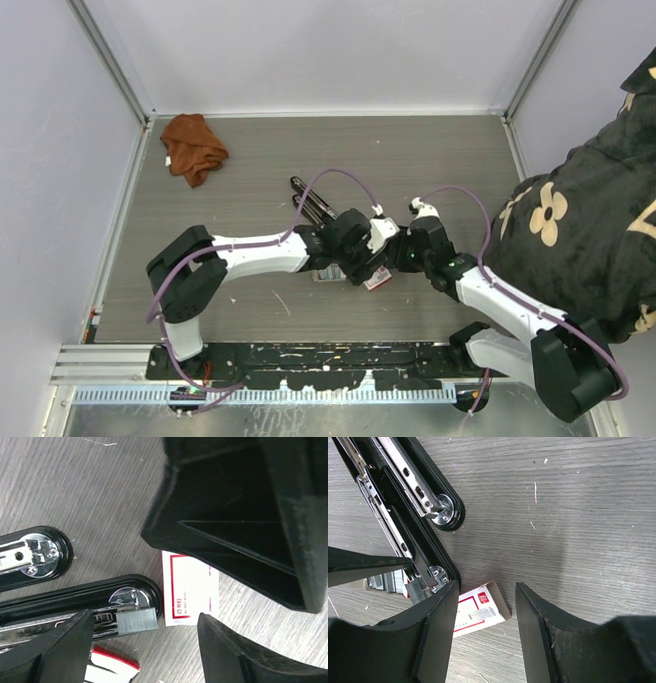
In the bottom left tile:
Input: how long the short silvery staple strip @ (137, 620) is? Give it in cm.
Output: 2.4 centimeters
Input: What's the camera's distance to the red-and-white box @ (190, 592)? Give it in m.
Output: 0.170 meters
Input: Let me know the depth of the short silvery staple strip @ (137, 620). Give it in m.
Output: 0.158 meters
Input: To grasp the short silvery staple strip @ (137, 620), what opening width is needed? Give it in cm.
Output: 1.4 centimeters
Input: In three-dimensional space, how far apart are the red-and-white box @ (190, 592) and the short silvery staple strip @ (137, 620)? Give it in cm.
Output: 4.0 centimeters
